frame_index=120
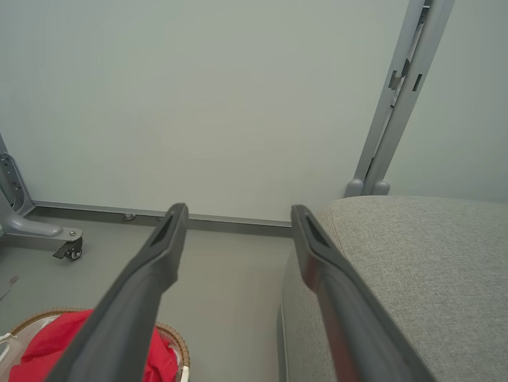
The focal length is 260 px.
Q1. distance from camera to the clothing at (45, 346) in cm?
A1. 34.3

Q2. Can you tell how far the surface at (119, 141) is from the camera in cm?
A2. 64.1

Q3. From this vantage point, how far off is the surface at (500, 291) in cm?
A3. 26.1

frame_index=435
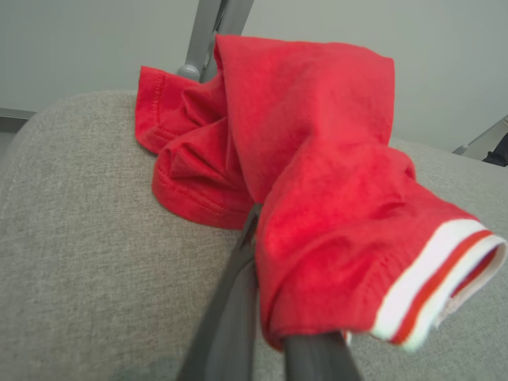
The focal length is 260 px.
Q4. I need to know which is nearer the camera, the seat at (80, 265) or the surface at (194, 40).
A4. seat at (80, 265)

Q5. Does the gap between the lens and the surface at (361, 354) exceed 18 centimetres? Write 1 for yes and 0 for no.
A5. 0

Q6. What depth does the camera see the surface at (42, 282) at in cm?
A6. 11.8

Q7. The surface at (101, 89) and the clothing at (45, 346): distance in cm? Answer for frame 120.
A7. 52.2

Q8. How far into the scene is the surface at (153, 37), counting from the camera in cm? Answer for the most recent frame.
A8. 41.2

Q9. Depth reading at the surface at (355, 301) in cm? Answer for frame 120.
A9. 6.9

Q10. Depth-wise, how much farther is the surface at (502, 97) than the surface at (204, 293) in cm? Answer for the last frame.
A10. 60.2

